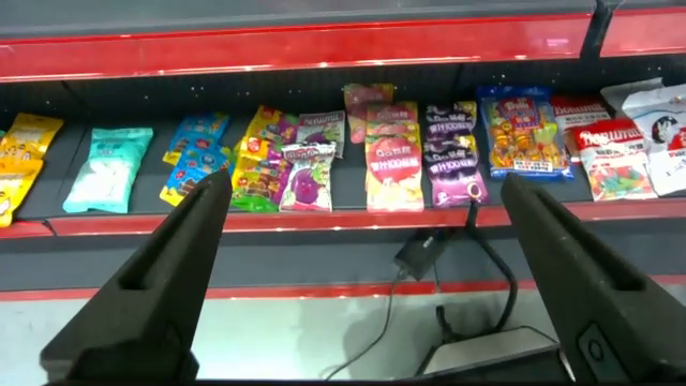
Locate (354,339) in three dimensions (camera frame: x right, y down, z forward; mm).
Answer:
(34, 414, 1057)

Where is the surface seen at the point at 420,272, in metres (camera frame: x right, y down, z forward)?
(0.223, 0.204, 1.005)

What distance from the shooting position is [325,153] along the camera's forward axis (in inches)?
28.64

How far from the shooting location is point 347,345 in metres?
1.052

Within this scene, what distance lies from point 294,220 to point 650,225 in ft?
3.606

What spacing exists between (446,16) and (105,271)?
3.894 feet

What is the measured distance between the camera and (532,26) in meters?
0.332

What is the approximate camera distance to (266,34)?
0.342 meters

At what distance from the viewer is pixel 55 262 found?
1.102m

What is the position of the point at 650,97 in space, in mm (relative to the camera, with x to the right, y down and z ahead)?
(644, -221, 731)

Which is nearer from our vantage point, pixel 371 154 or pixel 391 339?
pixel 371 154

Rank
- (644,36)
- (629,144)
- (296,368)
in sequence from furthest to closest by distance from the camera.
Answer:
(296,368), (629,144), (644,36)

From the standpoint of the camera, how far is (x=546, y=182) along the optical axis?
0.703 m

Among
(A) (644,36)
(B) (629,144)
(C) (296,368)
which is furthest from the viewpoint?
(C) (296,368)

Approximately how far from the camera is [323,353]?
1.047 m

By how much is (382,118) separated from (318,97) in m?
0.161

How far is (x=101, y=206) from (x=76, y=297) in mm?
554

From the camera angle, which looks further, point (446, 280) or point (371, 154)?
point (446, 280)

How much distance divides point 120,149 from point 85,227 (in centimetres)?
18.8

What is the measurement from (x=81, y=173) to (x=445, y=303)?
3.363ft

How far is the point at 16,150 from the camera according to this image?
81.5cm

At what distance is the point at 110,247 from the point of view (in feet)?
3.660

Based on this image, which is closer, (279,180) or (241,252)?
(279,180)
